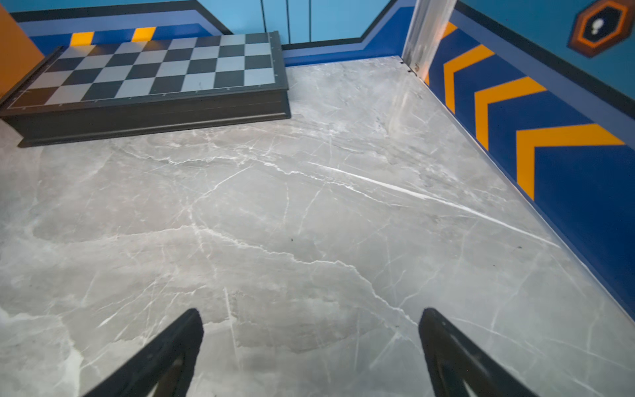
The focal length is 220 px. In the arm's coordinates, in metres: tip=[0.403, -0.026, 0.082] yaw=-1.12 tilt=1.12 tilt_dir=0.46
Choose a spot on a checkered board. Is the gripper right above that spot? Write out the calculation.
Checkered board: pixel (154, 71)
Where the gripper would land: (312, 342)
Gap right in the image ≈ -0.198 m
Gap up in the image ≈ 0.260 m
Image right, in the arm's axes = (cos(yaw), sin(yaw)) = (cos(-1.12), sin(-1.12)) = (0.436, -0.900)
Image up, in the arm's axes = (-sin(yaw), cos(yaw)) = (0.900, 0.436)
Move = gap right * image right + gap up * image up = -0.198 * (0.436, -0.900) + 0.260 * (0.900, 0.436) = (0.148, 0.292) m
New position = tip + move = (0.403, -0.026) + (0.148, 0.292) = (0.551, 0.266) m
Length of the move = sqrt(0.148^2 + 0.292^2) = 0.327 m
Lined up (within 0.02 m)? 0.327 >= 0.02, so no
